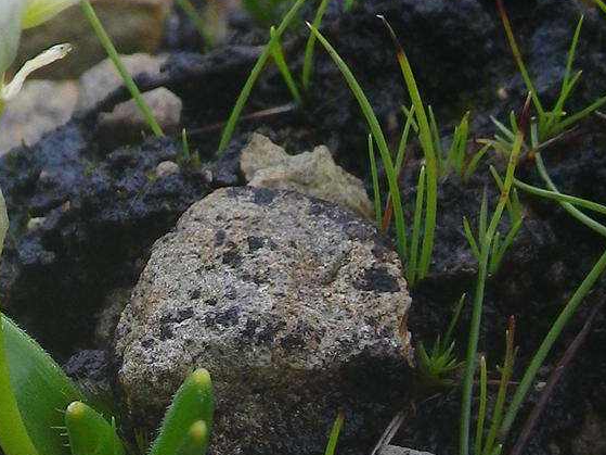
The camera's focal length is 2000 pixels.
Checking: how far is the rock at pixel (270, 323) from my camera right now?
240 millimetres
